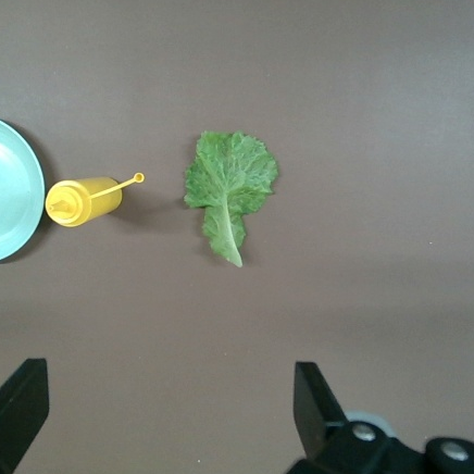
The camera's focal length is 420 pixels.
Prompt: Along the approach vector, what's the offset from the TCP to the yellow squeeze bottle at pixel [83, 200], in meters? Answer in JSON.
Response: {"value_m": 0.261}

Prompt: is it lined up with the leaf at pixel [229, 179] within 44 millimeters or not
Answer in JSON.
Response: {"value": false}

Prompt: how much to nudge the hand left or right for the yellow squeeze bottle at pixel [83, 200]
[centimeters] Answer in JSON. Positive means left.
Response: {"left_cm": 10.5}

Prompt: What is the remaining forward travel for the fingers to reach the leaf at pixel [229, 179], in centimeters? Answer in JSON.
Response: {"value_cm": 38.1}

